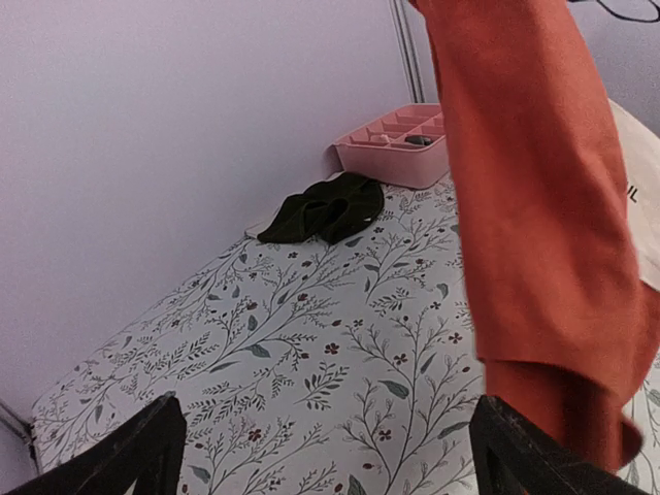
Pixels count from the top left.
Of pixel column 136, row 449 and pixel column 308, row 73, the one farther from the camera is pixel column 308, row 73.
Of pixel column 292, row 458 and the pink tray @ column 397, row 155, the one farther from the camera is the pink tray @ column 397, row 155.
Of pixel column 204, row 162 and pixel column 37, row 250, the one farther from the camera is pixel column 204, row 162.
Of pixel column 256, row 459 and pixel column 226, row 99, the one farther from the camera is pixel column 226, row 99.
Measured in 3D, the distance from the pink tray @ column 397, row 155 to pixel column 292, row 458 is 508 millimetres.
